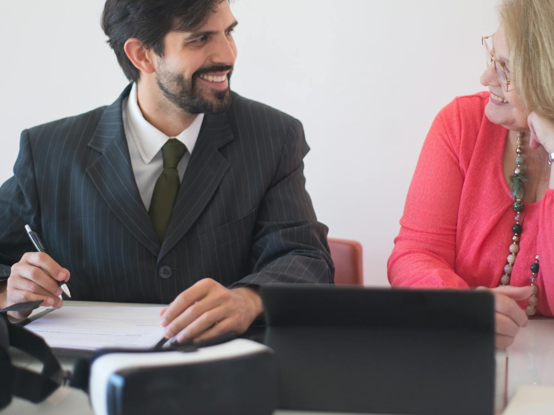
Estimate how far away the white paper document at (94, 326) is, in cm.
117.4
